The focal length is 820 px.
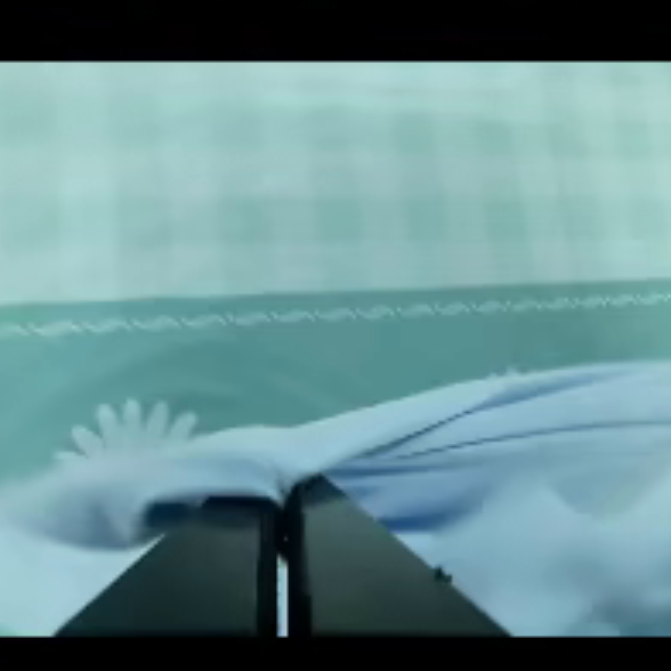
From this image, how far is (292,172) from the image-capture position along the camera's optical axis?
2.067 feet

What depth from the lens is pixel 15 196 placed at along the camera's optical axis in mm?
548

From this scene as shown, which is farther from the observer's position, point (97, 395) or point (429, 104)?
point (429, 104)

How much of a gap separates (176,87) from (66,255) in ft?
0.525

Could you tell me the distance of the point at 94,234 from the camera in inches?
22.07

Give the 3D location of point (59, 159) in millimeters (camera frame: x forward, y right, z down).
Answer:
(567, -192, -123)

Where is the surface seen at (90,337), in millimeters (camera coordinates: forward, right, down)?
(540, -163, 1)

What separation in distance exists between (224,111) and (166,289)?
15.2 centimetres

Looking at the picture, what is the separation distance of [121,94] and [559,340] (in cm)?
39.3

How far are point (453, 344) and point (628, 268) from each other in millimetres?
192

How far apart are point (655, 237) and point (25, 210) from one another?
1.737 feet

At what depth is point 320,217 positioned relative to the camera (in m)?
0.628

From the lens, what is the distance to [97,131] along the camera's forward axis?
0.583 meters

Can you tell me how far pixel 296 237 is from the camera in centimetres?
61.7

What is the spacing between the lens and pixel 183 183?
0.596 m

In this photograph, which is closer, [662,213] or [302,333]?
[302,333]

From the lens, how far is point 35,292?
0.535 m

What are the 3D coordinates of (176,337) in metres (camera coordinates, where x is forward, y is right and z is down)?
(0.562, -0.110, 0.001)

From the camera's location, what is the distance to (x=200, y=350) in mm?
566

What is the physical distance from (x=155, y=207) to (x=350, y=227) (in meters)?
0.149
